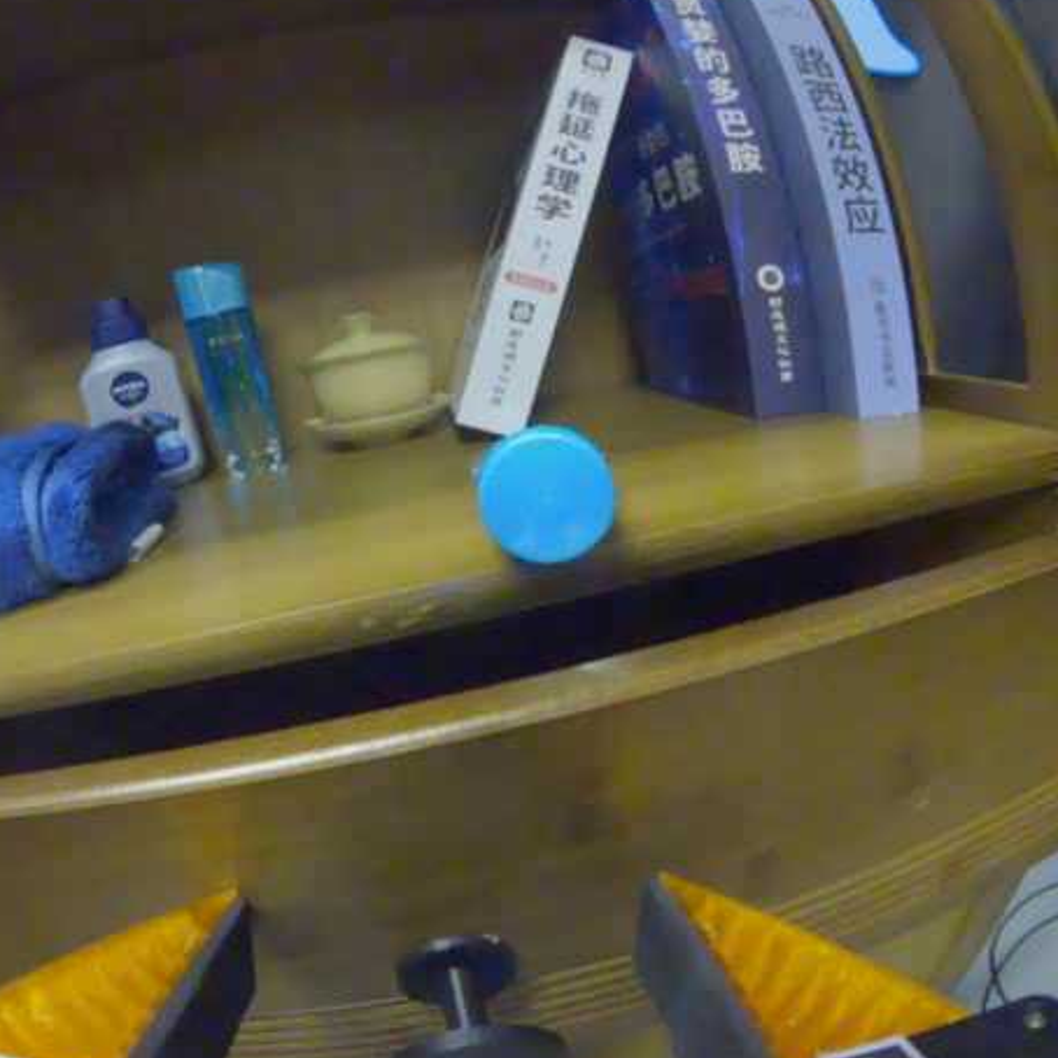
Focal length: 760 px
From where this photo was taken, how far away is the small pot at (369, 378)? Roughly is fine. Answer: Estimated at 39 centimetres.
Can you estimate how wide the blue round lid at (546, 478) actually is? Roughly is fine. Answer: My estimate is 3 centimetres.
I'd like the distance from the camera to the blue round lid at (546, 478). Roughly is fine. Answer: Approximately 17 centimetres.
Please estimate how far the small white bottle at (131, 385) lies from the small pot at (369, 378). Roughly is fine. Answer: Close to 14 centimetres.
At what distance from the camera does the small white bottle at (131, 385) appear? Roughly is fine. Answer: I'd estimate 40 centimetres.
